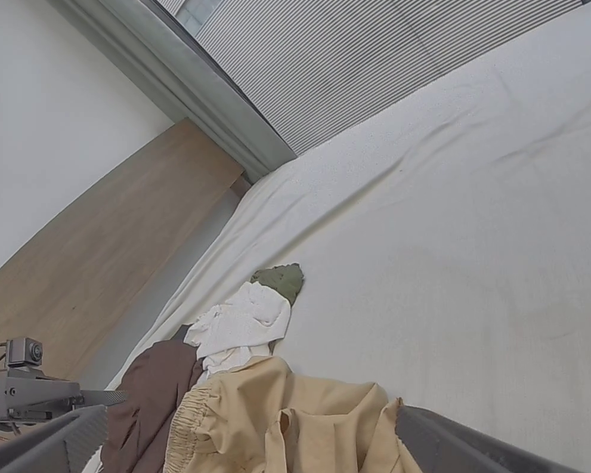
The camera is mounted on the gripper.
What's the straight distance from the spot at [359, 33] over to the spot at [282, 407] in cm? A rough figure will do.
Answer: 126 centimeters
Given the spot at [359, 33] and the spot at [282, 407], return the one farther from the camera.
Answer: The spot at [359, 33]
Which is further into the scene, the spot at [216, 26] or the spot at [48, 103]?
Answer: The spot at [216, 26]
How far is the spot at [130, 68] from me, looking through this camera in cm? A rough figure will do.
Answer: 125 centimeters
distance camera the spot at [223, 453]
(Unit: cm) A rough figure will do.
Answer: 26 centimeters
